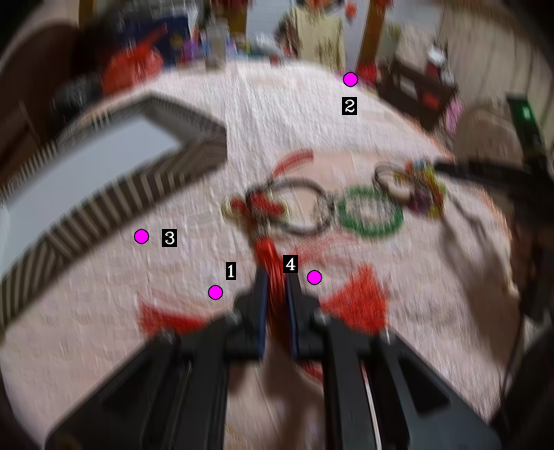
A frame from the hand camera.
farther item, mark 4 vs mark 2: Mark 2.
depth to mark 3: 14 cm.
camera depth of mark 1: 12 cm.
